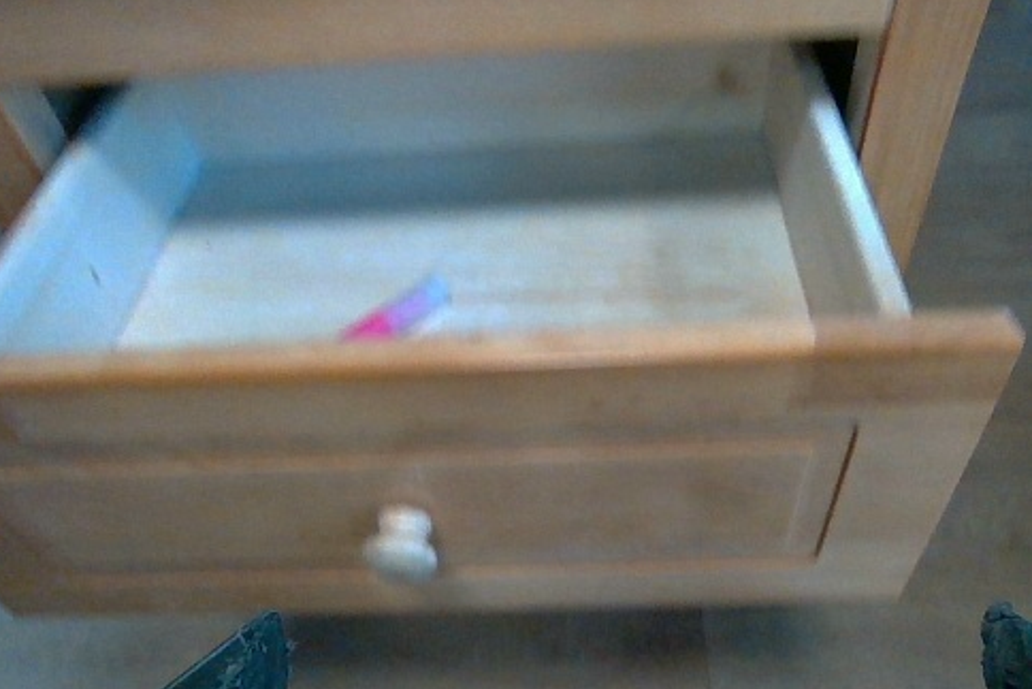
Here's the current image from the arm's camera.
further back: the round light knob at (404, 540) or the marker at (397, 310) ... marker
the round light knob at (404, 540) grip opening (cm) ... 2
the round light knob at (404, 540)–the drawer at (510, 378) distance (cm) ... 9
